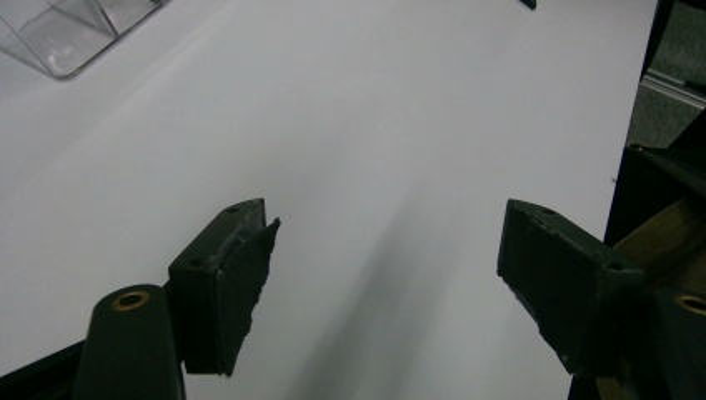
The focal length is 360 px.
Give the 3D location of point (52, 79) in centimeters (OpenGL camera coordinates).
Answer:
(-17.7, 7.1, -21.1)

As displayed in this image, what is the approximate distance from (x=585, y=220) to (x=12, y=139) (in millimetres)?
308

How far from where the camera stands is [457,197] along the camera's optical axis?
192 mm

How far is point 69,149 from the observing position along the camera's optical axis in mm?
191

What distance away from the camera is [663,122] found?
3.713 feet

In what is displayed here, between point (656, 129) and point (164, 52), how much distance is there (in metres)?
1.395

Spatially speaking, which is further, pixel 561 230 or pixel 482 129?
pixel 482 129

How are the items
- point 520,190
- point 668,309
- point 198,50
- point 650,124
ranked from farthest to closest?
point 650,124, point 198,50, point 520,190, point 668,309

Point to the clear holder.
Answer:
(72, 34)

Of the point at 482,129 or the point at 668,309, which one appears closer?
the point at 668,309

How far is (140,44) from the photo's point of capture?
0.228 m

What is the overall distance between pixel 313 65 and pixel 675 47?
1660mm

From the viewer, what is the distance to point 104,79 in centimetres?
21.4

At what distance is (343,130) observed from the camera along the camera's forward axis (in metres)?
0.207

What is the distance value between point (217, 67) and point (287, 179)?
9.2cm

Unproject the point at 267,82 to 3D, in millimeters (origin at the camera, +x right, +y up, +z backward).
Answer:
(-52, 71, -219)

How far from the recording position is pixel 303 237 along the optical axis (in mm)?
177

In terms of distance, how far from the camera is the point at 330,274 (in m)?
0.170
